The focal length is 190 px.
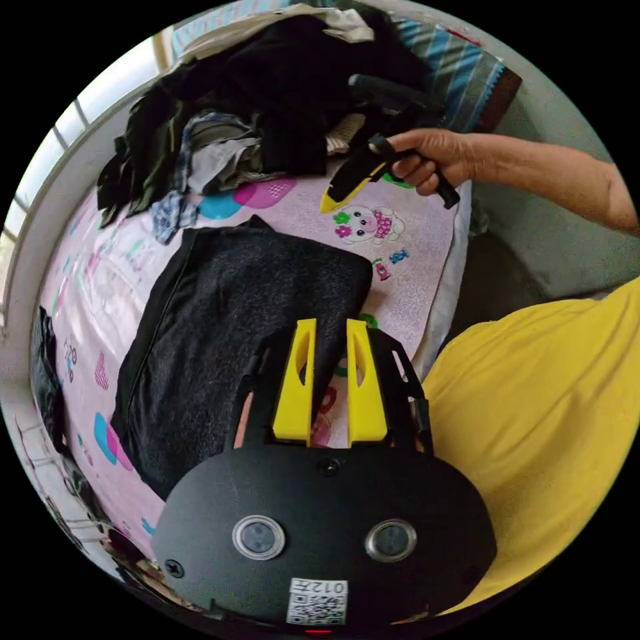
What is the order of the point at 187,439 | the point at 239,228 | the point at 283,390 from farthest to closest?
1. the point at 239,228
2. the point at 187,439
3. the point at 283,390

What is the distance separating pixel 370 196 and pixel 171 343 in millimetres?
444

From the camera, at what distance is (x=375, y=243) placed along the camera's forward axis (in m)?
0.301

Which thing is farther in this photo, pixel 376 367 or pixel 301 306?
pixel 301 306

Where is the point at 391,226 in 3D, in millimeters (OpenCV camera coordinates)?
(131, -189, 315)

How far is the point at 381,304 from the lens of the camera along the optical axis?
27.2cm

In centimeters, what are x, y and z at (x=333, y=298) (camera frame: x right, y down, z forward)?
(1.3, -3.4, 23.6)

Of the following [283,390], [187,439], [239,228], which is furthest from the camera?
[239,228]

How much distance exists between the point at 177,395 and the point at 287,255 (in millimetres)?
242

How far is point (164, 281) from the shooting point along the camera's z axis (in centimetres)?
23.2

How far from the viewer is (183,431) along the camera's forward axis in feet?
0.591

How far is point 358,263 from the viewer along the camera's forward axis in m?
0.246

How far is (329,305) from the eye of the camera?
0.234m

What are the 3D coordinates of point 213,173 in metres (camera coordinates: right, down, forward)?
(-0.230, -0.316, 0.273)

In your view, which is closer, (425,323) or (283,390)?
(283,390)

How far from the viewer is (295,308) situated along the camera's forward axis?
0.231 meters

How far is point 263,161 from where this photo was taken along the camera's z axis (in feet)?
0.951

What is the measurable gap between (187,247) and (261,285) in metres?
0.157

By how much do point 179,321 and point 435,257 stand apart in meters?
0.445

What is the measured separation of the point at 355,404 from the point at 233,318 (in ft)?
0.668

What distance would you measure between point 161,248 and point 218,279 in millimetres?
204

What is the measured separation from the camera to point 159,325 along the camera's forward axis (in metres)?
0.216
